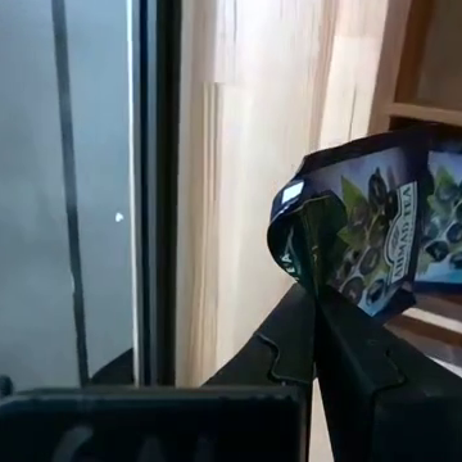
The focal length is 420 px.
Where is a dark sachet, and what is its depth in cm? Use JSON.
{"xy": [403, 207], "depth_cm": 12.7}
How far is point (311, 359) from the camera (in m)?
0.067
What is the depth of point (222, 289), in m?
0.277
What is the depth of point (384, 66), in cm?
14.9
